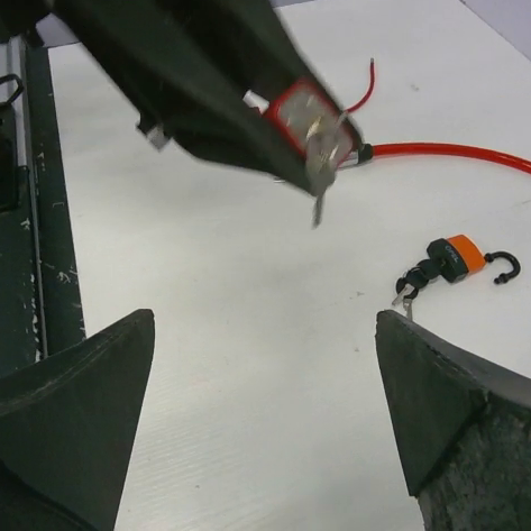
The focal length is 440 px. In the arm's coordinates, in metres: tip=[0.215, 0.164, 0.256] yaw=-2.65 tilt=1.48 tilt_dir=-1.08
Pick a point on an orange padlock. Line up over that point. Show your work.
Orange padlock: pixel (456, 257)
Going straight down, the gripper lands at: (268, 464)
Gap right in the image ≈ 0.187 m
Gap up in the image ≈ 0.186 m
Image right, in the arm's axes = (cos(yaw), sin(yaw)) = (cos(-2.65), sin(-2.65)) = (-0.882, -0.472)
Image up, in the arm's axes = (-sin(yaw), cos(yaw)) = (0.472, -0.882)
Move = gap right * image right + gap up * image up = 0.187 * (-0.882, -0.472) + 0.186 * (0.472, -0.882) = (-0.077, -0.252) m
Target = tip + move = (0.215, 0.164) + (-0.077, -0.252) = (0.138, -0.088) m
Distance to move = sqrt((-0.077)^2 + (-0.252)^2) = 0.264 m
Lined up already (within 0.02 m)? 0.264 >= 0.02, so no
